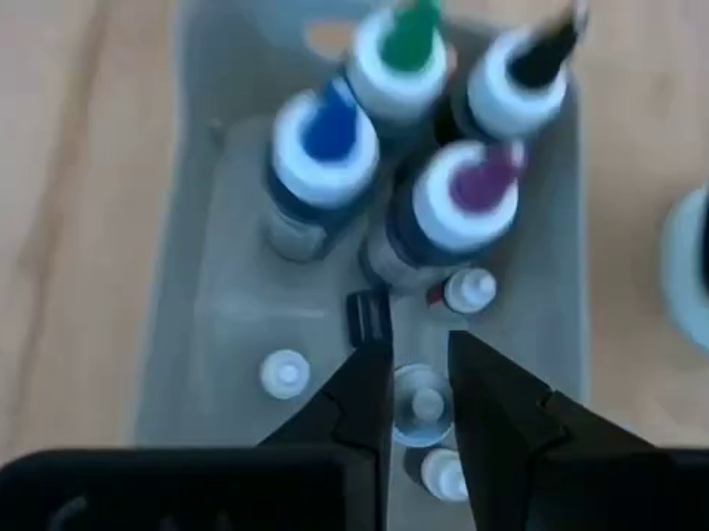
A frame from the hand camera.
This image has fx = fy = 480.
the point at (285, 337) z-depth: 8 in
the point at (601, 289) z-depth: 10 in
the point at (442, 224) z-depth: 5 in
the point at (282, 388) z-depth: 8 in
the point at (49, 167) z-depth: 8 in
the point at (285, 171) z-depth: 5 in
